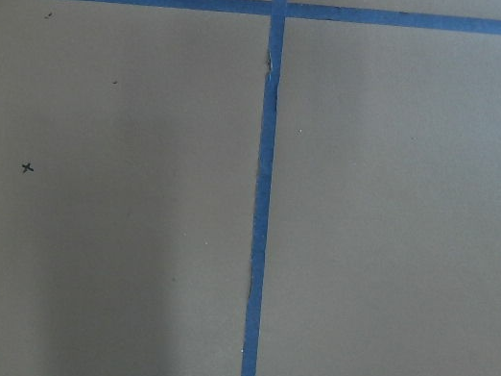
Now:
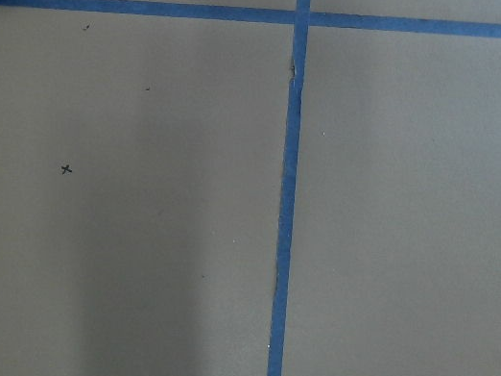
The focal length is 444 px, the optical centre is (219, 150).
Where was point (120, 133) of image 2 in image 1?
[85, 129]
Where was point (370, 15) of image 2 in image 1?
[350, 7]
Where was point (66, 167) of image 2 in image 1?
[27, 166]
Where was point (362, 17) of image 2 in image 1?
[341, 9]
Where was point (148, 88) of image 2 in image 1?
[115, 82]
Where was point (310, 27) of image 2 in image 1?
[287, 19]
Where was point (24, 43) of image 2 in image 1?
out of view
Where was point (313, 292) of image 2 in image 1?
[288, 295]
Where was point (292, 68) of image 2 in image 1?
[268, 62]
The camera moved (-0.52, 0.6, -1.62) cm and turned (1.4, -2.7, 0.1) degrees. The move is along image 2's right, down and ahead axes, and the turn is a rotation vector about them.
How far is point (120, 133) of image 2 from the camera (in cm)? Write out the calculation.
Same point in image 1: (85, 129)
Lens distortion: small
Corrected for the turn = (85, 129) rotated by (-1.4, 2.7, -0.1) degrees = (108, 140)
Parallax in x = 108 - 120 = -12 px
Pixels from centre = 108 - 219 = -111 px
Depth = (focal length * move right - pixels from centre * move ahead) / parallax = (444 * (-0.52) - (-111) * (-1.62)) / (-12) = (-230.88 - 179.82) / (-12) = -410.7 / (-12) = 34.2 cm
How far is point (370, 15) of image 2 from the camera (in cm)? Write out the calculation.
Same point in image 1: (350, 7)
Lens distortion: small
Corrected for the turn = (350, 7) rotated by (-1.4, 2.7, -0.1) degrees = (372, 17)
Parallax in x = 372 - 370 = 2 px, too small to triangulate
Depth ≈ 32.5 cm
